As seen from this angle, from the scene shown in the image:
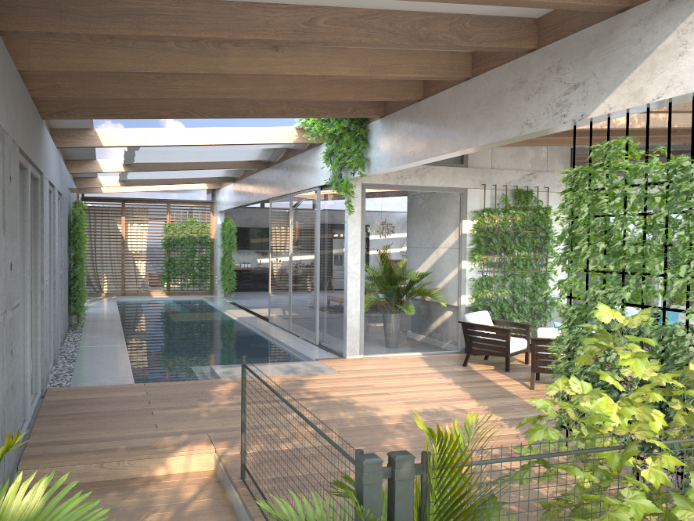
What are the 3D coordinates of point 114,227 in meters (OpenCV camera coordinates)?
(-7.57, -1.07, 22.73)

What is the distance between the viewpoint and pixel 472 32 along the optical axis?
571 centimetres

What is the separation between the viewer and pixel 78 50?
18.9 feet

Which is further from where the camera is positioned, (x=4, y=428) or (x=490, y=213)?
(x=490, y=213)

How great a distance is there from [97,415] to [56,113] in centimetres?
341

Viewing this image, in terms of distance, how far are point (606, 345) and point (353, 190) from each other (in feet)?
24.3

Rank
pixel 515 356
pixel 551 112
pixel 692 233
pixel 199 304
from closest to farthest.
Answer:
1. pixel 692 233
2. pixel 551 112
3. pixel 515 356
4. pixel 199 304

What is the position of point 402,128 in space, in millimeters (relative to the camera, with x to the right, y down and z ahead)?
(683, -1624, 8539)

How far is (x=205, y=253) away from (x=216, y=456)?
65.0 feet

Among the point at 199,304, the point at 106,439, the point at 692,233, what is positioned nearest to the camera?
the point at 692,233

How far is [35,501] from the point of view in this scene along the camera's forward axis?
230cm

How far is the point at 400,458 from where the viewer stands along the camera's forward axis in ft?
8.77

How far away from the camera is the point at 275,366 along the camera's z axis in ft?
32.1

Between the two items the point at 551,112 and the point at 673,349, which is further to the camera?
the point at 551,112

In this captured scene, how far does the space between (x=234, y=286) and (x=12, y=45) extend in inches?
627

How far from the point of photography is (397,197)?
424 inches

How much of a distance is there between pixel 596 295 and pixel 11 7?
179 inches

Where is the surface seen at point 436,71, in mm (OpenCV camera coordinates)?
(879, -1858, 6850)

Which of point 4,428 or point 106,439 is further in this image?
point 106,439

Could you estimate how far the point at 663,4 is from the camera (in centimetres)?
455

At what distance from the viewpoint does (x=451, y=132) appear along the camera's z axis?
7342mm

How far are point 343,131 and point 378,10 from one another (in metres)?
4.20

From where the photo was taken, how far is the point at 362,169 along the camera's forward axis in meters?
9.53
